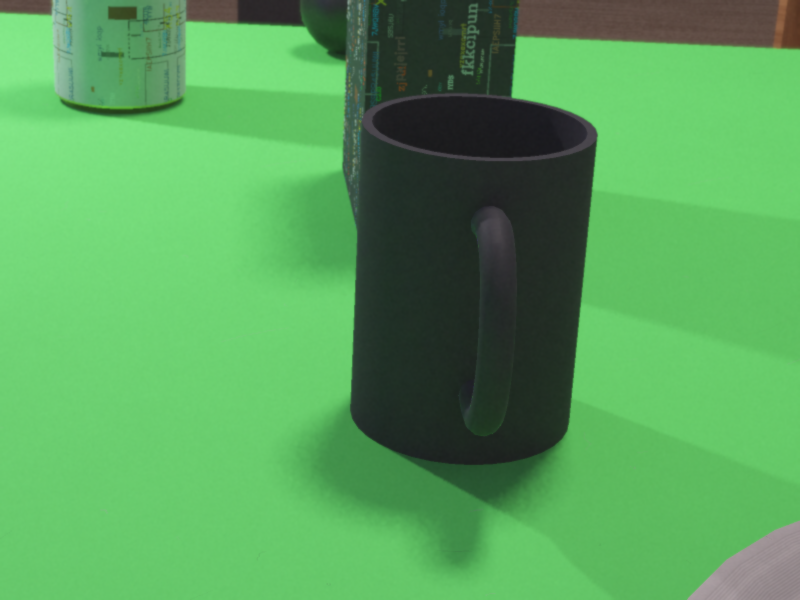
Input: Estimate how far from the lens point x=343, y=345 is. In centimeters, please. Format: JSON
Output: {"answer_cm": 54.5}
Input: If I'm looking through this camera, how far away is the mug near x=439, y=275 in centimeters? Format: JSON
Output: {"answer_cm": 44.8}
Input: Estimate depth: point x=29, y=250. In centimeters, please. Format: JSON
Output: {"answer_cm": 61.3}
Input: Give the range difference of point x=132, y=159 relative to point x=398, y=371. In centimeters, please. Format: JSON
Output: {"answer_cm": 25.8}
